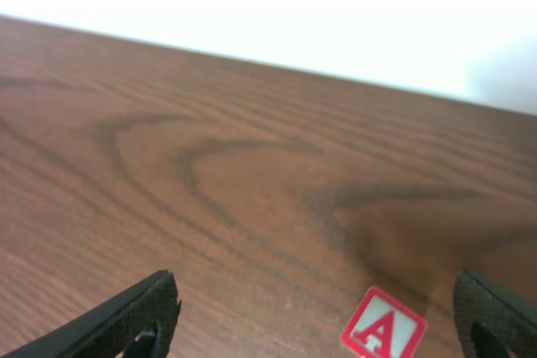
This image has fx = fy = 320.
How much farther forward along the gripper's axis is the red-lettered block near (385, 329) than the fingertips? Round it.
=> approximately 3 cm
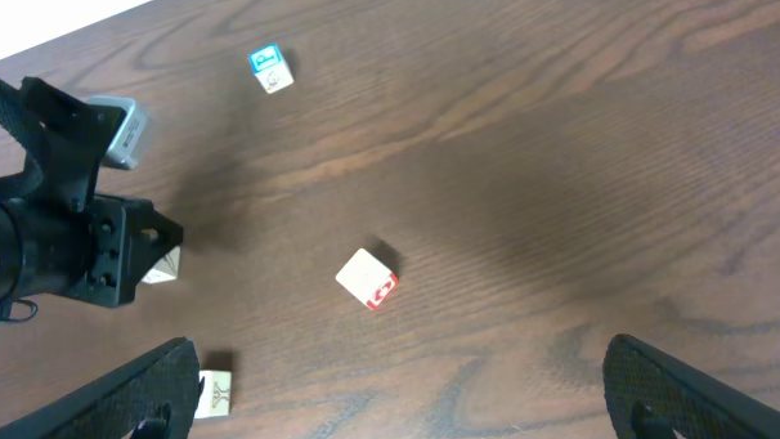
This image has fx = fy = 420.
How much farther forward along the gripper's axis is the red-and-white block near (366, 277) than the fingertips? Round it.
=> approximately 18 cm
